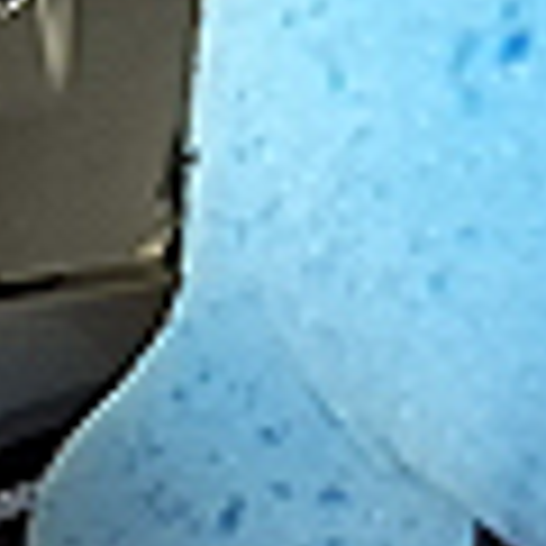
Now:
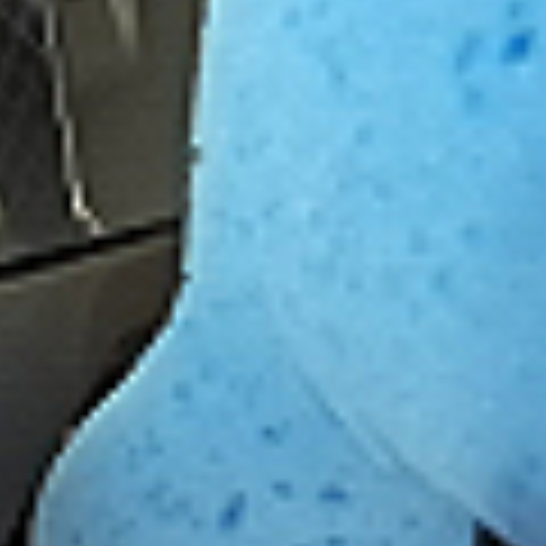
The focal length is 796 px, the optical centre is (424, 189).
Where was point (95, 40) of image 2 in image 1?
[17, 68]
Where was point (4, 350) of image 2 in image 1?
out of view
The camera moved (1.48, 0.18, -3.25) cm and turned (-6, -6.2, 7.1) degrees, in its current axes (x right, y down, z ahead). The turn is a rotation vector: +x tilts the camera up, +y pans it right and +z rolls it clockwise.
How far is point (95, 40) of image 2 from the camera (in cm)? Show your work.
In image 1: (17, 68)
Lens distortion: small
With the camera's turn undone = (17, 68) rotated by (6, 6.2, -7.1) degrees = (98, 34)
Shift in y = 34 - 40 = -6 px, too small to triangulate
Depth by eye ≈ 63.7 cm
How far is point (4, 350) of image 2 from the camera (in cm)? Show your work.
In image 1: out of view, so can't triangulate
Depth by eye ≈ 19.3 cm
